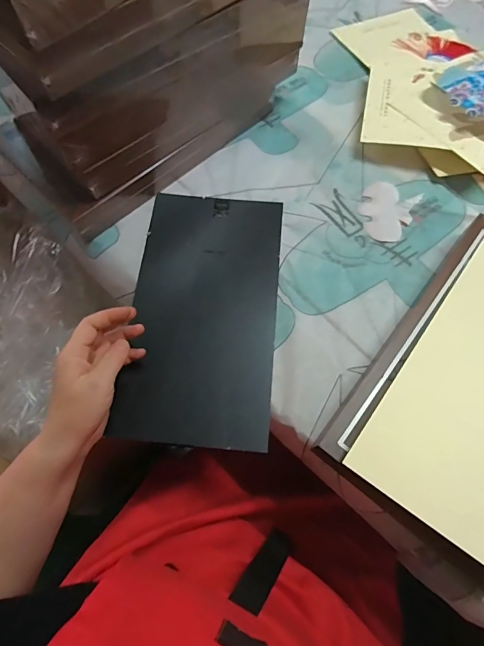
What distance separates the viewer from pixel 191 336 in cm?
46.2

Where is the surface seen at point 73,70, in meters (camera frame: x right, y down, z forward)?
(-0.148, -0.222, 0.348)

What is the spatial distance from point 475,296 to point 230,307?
27.3 cm

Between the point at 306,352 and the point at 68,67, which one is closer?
the point at 68,67

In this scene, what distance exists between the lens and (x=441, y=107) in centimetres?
55.3

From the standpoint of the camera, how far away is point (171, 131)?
0.491 meters

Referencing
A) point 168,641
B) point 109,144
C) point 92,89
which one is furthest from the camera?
point 109,144

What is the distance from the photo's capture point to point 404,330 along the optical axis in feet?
1.385

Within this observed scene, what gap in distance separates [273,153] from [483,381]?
40.3 centimetres

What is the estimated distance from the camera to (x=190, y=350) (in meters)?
0.455

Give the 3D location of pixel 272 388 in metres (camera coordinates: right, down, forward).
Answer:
(0.033, 0.071, 0.432)

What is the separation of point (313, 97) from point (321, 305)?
363mm

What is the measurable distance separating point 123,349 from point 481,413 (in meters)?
0.345

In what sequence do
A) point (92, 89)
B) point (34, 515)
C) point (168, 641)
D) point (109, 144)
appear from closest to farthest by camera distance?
point (168, 641), point (34, 515), point (92, 89), point (109, 144)

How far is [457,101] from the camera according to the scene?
52.6 cm

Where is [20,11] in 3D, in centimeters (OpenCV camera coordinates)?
(-15.9, -22.3, 28.2)

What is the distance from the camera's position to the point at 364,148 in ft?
1.882

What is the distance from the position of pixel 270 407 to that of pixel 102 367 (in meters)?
0.179

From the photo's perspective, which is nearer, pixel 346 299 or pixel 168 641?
pixel 168 641

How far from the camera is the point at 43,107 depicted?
0.360 metres

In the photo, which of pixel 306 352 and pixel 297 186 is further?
pixel 297 186

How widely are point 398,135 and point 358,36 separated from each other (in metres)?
0.276

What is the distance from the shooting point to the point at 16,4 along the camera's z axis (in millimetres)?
278
